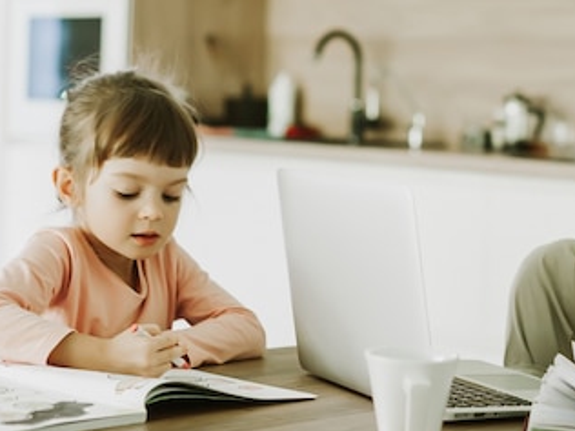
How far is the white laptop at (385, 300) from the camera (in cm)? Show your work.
Edge pixels: (281, 168), (456, 422)
Physical size ≈ 36.2 cm
Apparent size = √((456 − 281)² + (422 − 168)²) = 308 px
Focal length ≈ 1370 px
Distance = focal length × physical size ÷ apparent size = 1370 × 36.2 ÷ 308 = 161.0 cm
